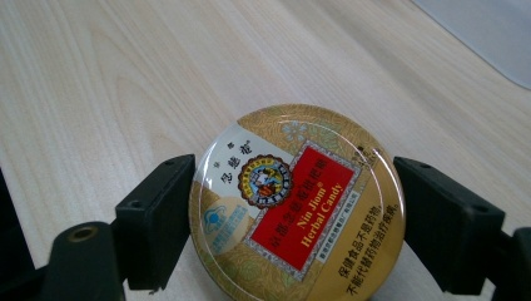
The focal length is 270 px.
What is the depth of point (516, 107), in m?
0.134
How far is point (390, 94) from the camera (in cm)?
13.8
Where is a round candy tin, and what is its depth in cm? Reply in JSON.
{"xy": [297, 222], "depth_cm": 7.9}
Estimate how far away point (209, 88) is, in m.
0.143
